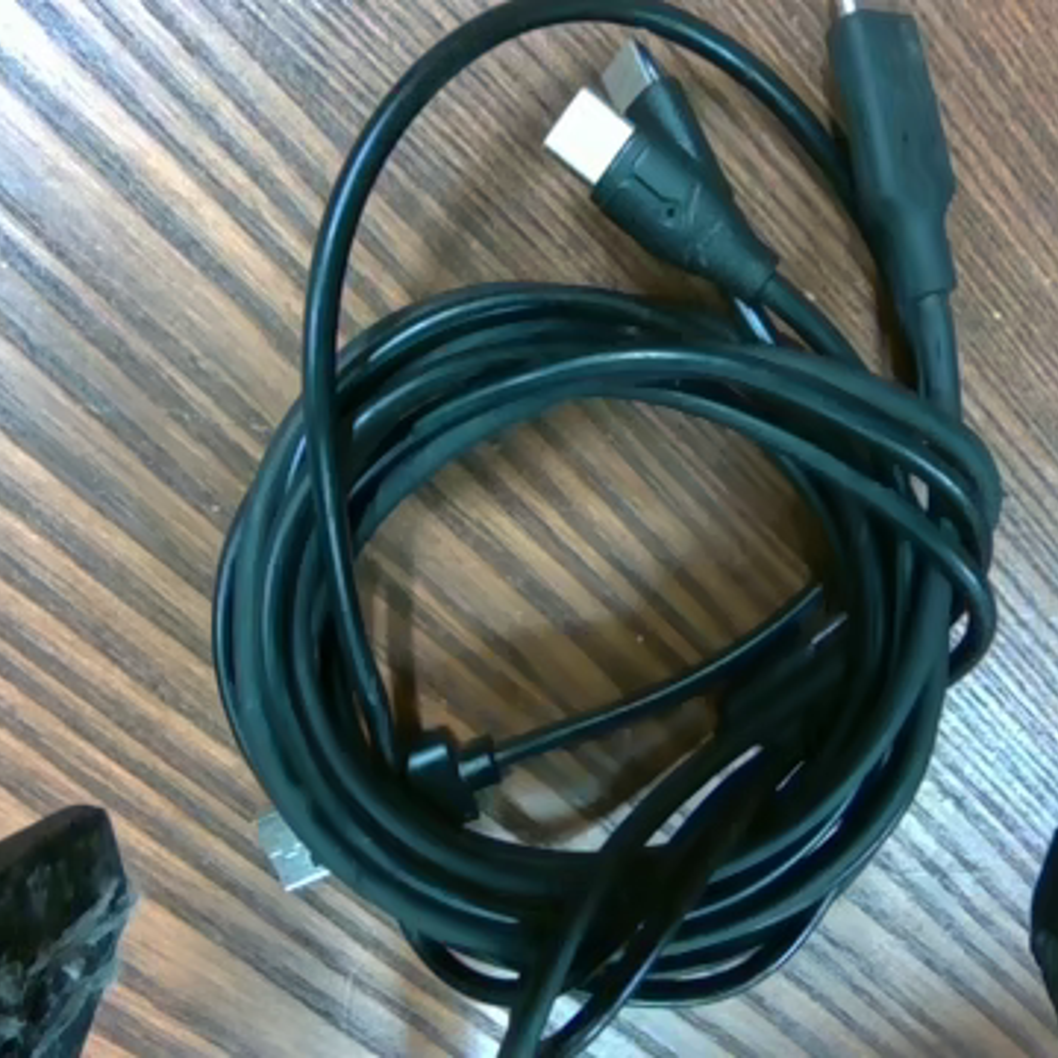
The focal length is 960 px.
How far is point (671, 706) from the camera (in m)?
0.14
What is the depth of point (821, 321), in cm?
12.3
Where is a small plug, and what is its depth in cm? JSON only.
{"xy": [662, 195], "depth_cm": 11.4}
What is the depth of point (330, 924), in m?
0.14
